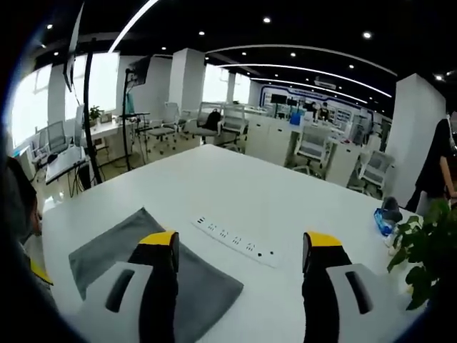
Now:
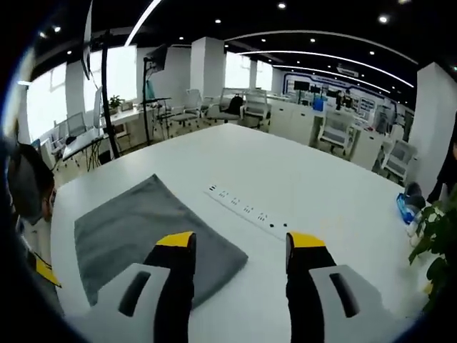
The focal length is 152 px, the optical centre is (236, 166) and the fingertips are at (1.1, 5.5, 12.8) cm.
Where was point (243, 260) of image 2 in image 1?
[238, 290]
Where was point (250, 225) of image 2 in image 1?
[240, 256]
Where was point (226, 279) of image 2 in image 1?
[224, 309]
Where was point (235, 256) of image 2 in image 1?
[232, 285]
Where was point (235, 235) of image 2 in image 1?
[229, 267]
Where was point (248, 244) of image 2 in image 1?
[241, 274]
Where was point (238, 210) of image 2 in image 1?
[228, 242]
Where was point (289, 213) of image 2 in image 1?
[274, 241]
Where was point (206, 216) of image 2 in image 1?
[199, 250]
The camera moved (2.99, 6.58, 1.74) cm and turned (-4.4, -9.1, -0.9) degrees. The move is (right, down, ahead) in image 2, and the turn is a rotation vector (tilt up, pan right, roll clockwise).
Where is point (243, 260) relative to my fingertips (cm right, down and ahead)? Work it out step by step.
In image 1: (238, 290)
Lens distortion: large, but it has little effect on this depth
With the camera's turn undone = (238, 290) rotated by (4.4, 9.1, 0.9) degrees = (260, 273)
Shift in x = 260 - 243 = 17 px
Pixels from centre = 260 - 236 = 24 px
Depth = (focal length * move right - pixels from centre * move ahead) / shift = (152 * 2.99 - 24 * 1.74) / 17 = (454.48 - 41.76) / 17 = 412.72 / 17 = 24.3 cm
Right of the camera ~ 1.3 cm
Down from the camera ~ 17.6 cm
Offset = (right, down, depth) - fingertips = (1.3, 17.6, 24.3) - (1.1, 5.5, 12.8) = (0.2, 12.1, 11.5) cm
Would closing now pinch that exact spot? no
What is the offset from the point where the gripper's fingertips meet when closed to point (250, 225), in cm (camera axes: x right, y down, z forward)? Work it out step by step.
In image 1: (240, 256)
Lens distortion: too large to triangulate
Depth by eye ~ 32.5 cm
Right of the camera ~ 3.1 cm
Down from the camera ~ 13.4 cm
Offset = (right, down, depth) - fingertips = (3.1, 13.4, 32.5) - (1.1, 5.5, 12.8) = (2.0, 7.9, 19.7) cm
Would closing now pinch that exact spot? no
